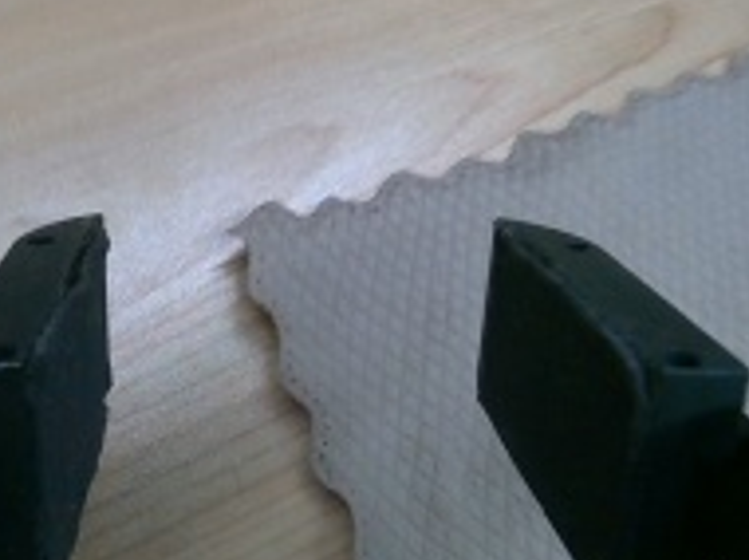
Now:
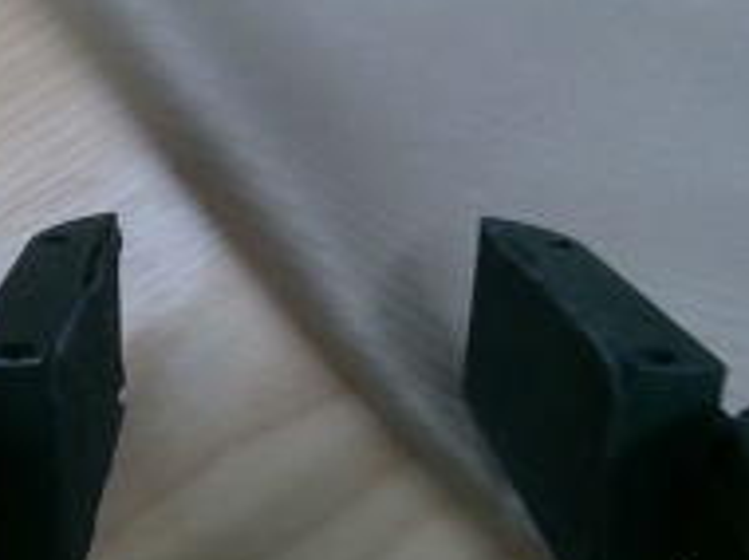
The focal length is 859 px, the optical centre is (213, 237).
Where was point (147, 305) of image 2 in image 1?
hidden
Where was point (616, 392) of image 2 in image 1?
on the gripper
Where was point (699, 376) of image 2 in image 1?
on the gripper
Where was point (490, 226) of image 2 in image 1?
on the gripper
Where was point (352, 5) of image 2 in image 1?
out of view
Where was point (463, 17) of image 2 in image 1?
out of view
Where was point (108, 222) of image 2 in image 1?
on the gripper
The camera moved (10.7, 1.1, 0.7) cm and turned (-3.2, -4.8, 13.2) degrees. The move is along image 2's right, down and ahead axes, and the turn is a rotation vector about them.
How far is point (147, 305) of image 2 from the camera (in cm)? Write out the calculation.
Match in image 1: hidden, so can't triangulate
Depth by eye ≈ 11.8 cm
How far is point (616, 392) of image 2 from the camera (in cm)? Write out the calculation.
Match in image 1: it moves with the camera, so can't triangulate
Depth by eye ≈ 6.9 cm
